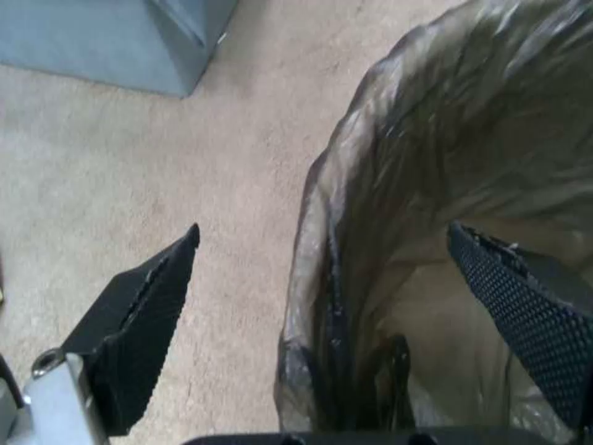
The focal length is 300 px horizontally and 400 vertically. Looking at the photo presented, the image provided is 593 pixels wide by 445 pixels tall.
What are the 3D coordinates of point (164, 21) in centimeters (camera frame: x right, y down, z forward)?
(-19.3, -22.2, 43.4)

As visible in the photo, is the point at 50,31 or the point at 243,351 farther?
the point at 50,31

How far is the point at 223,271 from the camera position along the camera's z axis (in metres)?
0.381

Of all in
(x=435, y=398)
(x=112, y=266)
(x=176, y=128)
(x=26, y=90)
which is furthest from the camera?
(x=26, y=90)

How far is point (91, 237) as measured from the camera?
1.423 ft

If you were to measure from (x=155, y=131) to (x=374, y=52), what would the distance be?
14.45 inches

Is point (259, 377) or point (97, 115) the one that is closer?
point (259, 377)

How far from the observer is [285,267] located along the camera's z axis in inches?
14.80

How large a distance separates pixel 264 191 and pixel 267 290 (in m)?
0.109

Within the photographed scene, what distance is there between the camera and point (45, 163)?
19.98 inches

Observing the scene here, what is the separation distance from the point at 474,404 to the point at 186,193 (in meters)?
0.391

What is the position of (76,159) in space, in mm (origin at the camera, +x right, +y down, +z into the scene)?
(-368, -84, 499)

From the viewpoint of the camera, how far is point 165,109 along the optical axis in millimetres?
516

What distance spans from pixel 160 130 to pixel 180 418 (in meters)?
0.335

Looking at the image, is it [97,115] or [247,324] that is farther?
[97,115]

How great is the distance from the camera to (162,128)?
49.5cm

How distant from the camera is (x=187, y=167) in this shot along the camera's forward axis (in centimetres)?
45.4

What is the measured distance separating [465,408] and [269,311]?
0.209 m

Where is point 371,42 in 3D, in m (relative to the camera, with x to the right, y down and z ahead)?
(0.120, -0.224, 0.492)

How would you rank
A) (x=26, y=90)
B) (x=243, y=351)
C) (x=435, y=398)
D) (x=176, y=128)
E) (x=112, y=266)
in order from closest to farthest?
(x=435, y=398) < (x=243, y=351) < (x=112, y=266) < (x=176, y=128) < (x=26, y=90)

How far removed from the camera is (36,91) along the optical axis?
0.586m

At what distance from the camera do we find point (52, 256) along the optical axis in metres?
0.432

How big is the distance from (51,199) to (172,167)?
20.2 centimetres
